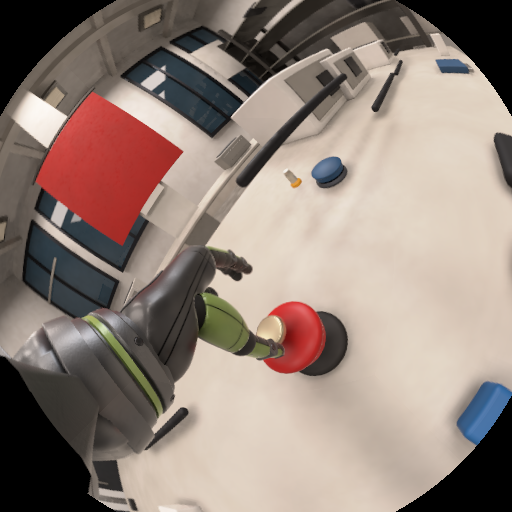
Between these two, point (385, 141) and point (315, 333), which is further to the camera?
point (385, 141)

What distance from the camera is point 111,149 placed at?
1162 mm

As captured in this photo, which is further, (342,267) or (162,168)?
(162,168)

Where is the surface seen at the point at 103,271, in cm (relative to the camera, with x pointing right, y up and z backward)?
(-379.9, -38.6, -320.4)

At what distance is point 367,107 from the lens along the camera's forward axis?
493 millimetres

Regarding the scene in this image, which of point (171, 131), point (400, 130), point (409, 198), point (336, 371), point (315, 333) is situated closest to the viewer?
point (315, 333)

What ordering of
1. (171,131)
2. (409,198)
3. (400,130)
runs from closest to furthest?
(409,198), (400,130), (171,131)

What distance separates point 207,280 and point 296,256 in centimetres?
33.2

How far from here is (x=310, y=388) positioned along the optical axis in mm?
230

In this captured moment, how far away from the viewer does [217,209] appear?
4104 millimetres

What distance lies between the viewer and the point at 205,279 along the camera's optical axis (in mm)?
112

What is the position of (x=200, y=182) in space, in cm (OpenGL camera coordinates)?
(-132.1, 174.9, -378.9)

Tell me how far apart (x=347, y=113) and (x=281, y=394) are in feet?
3.65

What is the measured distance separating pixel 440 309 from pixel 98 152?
2.46m

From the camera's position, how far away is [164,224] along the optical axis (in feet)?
5.78

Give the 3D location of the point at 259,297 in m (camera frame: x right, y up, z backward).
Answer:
(0.009, -0.106, -0.442)

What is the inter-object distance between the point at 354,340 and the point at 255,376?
222 millimetres

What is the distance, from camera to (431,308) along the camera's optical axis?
155mm

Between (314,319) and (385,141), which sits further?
(385,141)

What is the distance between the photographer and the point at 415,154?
0.26 meters

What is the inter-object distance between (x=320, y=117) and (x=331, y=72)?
38.9 cm

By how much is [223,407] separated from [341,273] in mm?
423

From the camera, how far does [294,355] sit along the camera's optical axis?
0.615ft
